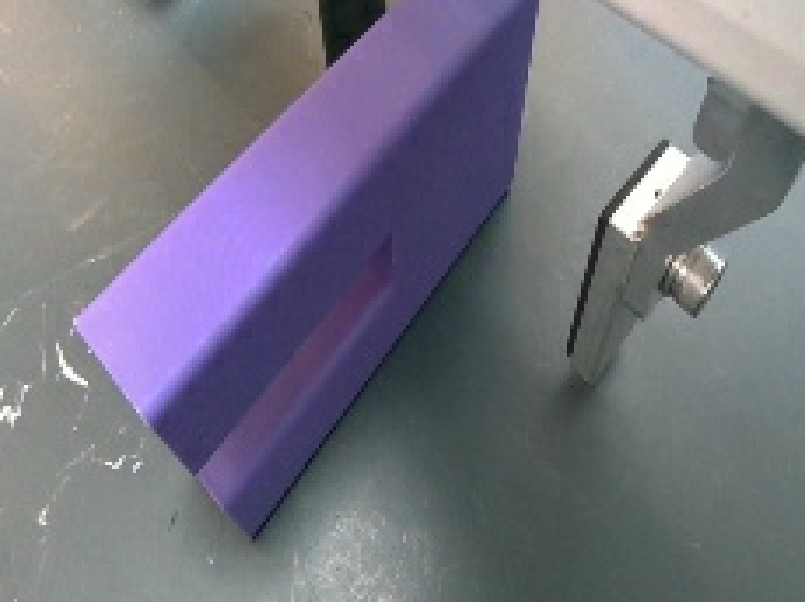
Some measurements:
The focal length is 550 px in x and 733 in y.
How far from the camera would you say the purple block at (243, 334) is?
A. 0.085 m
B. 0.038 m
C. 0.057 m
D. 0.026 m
A. 0.085 m
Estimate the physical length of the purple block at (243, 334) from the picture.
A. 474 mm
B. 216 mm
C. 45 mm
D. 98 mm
D. 98 mm
